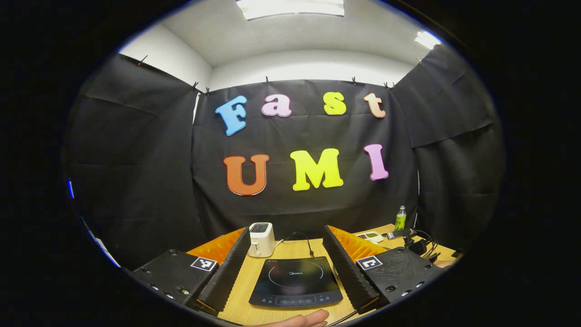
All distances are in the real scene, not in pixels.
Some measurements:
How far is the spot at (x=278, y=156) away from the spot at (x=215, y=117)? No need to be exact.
640 mm
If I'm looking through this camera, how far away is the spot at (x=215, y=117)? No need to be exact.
1009 mm
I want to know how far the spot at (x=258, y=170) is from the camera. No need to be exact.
953 mm
